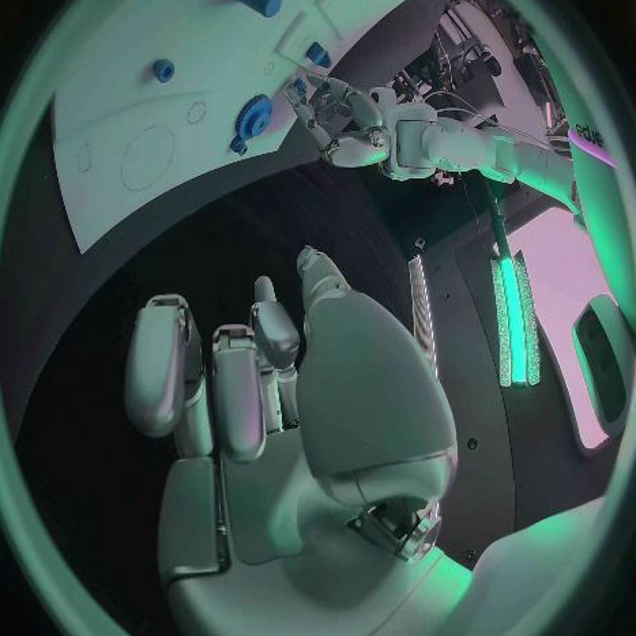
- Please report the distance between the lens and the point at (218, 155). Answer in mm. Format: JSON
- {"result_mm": 210}
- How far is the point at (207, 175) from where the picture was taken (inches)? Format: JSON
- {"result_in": 9.0}
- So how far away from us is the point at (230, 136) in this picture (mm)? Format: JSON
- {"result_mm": 197}
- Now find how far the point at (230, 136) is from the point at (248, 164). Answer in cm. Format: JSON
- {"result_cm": 12.0}
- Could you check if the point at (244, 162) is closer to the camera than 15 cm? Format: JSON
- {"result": false}
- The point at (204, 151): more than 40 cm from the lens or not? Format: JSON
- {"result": false}
